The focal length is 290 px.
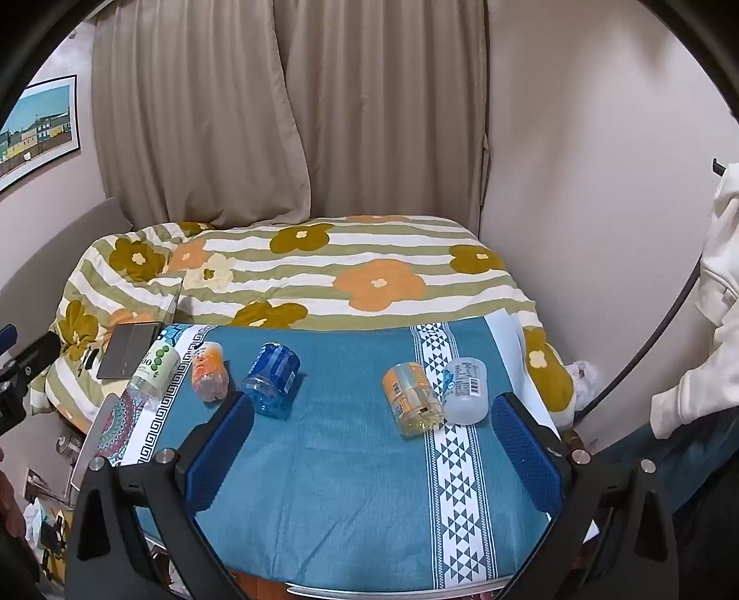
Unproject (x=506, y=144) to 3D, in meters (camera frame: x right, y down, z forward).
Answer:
(0.601, -0.751, 0.978)

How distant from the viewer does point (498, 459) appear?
297 mm

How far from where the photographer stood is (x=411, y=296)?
0.850 meters

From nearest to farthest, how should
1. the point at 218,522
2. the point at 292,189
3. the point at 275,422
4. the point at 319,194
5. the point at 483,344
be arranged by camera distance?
the point at 218,522 → the point at 275,422 → the point at 483,344 → the point at 292,189 → the point at 319,194

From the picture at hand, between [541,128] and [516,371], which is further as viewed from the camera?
[541,128]

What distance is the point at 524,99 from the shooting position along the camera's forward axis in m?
0.751

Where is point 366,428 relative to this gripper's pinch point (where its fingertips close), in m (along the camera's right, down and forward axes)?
(-0.006, 0.110, 0.218)

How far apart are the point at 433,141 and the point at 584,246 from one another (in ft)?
3.046

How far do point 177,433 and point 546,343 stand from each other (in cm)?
76.7

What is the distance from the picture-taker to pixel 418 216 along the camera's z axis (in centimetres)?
134.9

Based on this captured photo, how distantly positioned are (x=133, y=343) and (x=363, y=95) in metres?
1.410

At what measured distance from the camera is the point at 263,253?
107.8 centimetres

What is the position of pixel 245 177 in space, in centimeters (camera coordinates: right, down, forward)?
(-62.7, -69.1, 121.4)

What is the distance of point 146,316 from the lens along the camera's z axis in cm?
82.2

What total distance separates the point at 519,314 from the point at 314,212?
3.755 feet

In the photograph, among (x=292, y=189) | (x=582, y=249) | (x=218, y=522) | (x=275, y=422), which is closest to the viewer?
(x=218, y=522)

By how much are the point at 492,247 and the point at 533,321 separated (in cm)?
74.0

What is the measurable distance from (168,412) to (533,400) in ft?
1.723

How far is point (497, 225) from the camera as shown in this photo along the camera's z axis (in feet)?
3.966

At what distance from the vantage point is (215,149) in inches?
42.97

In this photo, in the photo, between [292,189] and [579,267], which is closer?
[579,267]

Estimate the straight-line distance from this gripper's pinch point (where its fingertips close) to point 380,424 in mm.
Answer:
246

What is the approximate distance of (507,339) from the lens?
1.420 feet

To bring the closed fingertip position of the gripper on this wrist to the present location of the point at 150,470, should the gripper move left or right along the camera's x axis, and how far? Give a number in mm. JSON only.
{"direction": "left", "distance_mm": 64}

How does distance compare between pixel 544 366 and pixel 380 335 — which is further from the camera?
pixel 544 366

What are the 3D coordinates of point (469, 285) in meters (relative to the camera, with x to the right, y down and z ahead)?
(0.316, -0.093, 0.865)

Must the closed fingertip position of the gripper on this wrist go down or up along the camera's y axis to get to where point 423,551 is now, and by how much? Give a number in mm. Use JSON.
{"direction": "down", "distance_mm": 216}
